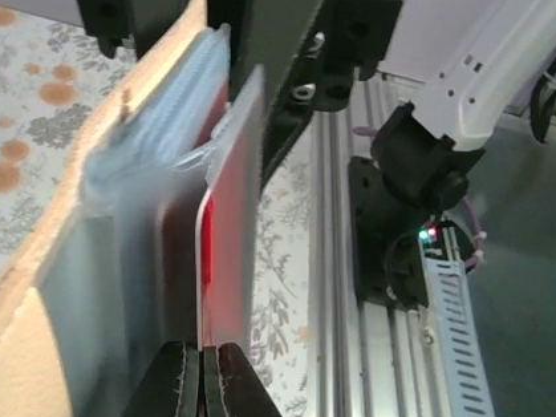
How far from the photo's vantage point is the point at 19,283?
0.213 ft

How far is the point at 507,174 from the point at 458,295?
242 mm

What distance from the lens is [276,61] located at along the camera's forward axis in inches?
5.62

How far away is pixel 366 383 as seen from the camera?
514mm

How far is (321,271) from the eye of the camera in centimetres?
58.0

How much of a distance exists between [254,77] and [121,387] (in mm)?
72

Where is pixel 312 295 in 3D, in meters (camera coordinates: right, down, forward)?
(0.030, 0.081, 0.557)

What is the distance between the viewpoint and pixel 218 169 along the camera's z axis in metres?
0.096

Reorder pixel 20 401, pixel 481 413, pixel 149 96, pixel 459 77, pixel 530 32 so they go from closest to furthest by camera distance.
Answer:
1. pixel 20 401
2. pixel 149 96
3. pixel 530 32
4. pixel 459 77
5. pixel 481 413

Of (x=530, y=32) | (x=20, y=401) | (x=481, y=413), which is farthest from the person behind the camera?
(x=481, y=413)

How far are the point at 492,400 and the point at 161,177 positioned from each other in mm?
524

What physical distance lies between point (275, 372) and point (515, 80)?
0.305 metres

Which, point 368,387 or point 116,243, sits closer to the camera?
point 116,243

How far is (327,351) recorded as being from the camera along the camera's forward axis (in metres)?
0.523

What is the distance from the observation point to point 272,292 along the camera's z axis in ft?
1.789

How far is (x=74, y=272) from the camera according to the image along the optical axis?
7.4 cm

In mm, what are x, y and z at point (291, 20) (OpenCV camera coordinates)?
(3, -47, 144)

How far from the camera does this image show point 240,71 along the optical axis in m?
0.141

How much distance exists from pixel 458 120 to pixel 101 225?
1.508 ft

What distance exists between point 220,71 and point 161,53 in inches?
0.71

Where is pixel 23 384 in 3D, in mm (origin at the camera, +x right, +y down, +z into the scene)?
(-30, 21, 66)

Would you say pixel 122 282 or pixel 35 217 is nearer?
pixel 122 282

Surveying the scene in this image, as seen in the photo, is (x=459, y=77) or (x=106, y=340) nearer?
(x=106, y=340)
